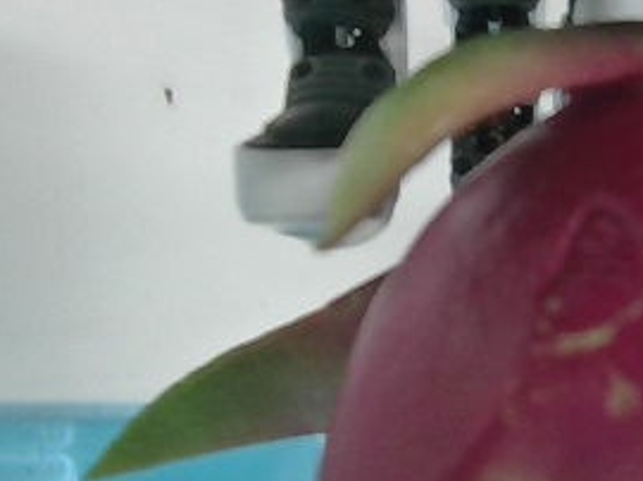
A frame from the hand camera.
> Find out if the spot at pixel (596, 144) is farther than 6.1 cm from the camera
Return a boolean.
True
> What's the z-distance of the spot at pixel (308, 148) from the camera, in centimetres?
14.3 cm.
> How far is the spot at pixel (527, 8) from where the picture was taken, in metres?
0.153 m.
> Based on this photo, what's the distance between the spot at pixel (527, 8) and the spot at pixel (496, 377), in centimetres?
7.9 cm.
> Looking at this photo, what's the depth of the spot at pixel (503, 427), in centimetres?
8.7 cm.
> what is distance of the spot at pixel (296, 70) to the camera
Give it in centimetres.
15.6 cm.
